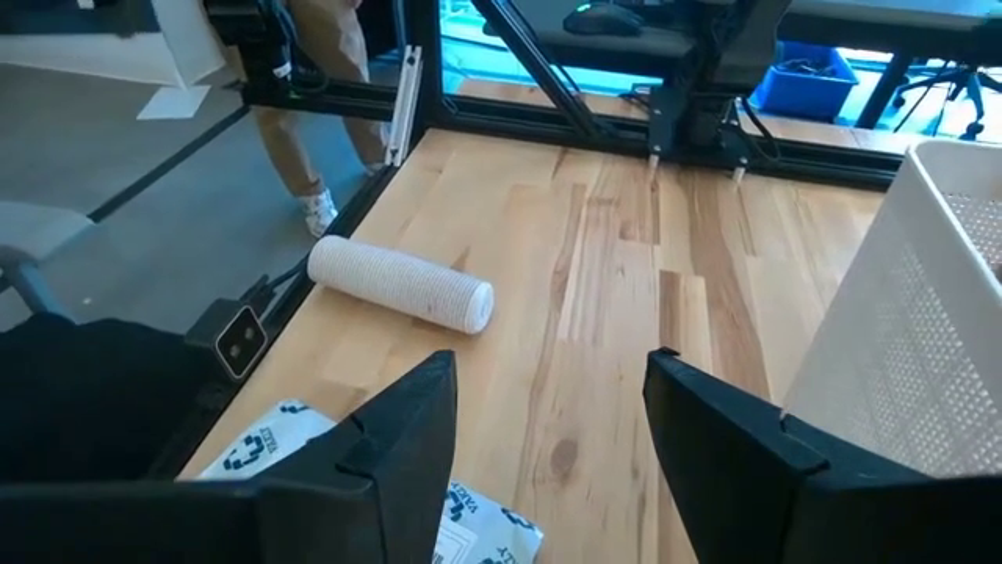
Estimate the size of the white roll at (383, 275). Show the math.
Real size ≈ 16.6 cm
Opposite edges: (312, 252), (490, 312)
Size in pixels = sqrt((490 - 312)^2 + (312 - 252)^2) = 188 px
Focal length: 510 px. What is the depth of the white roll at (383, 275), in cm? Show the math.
Distance from the camera = focal length * real size / size in pixels = 510 * 16.6 / 188 = 45.0 cm
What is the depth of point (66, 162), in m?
2.115
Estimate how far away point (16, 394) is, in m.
0.432
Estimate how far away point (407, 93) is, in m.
0.637
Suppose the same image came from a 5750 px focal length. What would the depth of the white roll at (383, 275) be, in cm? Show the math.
Distance from the camera = focal length * real size / size in pixels = 5750 * 16.6 / 188 = 507.7 cm
